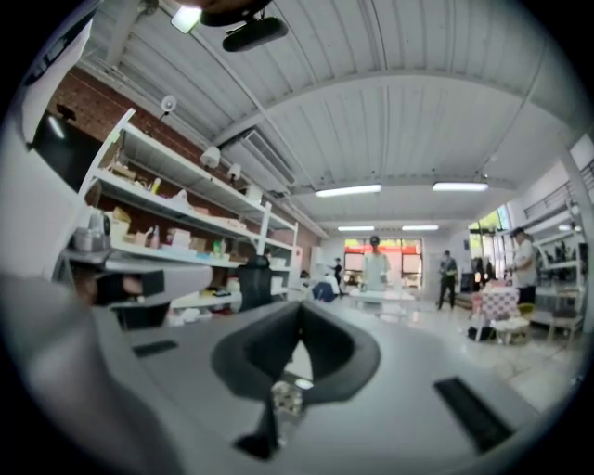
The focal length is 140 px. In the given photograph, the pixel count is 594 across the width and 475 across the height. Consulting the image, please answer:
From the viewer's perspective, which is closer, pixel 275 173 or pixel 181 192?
pixel 181 192

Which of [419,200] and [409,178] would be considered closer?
[409,178]

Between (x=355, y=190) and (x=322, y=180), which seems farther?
(x=322, y=180)

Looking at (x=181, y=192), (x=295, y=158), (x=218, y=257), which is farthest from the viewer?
(x=295, y=158)

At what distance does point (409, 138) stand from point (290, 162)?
2018 millimetres

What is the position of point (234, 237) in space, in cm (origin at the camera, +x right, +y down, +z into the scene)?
(-114.0, 8.5, 223.1)

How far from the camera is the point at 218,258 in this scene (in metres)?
1.435

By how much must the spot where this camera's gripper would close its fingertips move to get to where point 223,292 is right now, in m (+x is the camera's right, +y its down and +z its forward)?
(-0.942, 0.674, 1.378)

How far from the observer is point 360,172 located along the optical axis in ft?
8.014

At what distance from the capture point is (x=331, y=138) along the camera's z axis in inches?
71.70

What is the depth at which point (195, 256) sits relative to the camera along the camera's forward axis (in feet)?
3.712

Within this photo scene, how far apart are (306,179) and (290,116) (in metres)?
1.475

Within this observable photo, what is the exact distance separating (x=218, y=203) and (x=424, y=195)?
4263 mm

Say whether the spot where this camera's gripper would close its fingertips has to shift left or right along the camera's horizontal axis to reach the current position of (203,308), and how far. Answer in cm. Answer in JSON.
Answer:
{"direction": "left", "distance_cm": 102.7}

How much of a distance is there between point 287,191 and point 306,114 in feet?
5.702

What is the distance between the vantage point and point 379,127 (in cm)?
147.3

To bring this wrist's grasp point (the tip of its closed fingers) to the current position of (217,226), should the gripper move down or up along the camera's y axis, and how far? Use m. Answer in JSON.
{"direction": "up", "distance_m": 0.123}

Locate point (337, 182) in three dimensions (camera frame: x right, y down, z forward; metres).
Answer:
(0.785, -1.106, 2.882)

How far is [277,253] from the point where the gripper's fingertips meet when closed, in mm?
3062

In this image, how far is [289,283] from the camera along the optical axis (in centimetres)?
276.0

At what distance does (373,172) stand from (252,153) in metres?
2.180

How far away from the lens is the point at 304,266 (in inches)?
201.17

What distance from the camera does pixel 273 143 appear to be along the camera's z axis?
2001 mm

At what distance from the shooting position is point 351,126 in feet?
5.131

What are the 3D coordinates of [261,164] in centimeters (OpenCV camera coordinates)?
(-65.1, -111.2, 208.2)

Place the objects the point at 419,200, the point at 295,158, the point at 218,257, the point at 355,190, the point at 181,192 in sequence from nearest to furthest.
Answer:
the point at 181,192, the point at 218,257, the point at 295,158, the point at 355,190, the point at 419,200

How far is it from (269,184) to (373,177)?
209.9 cm
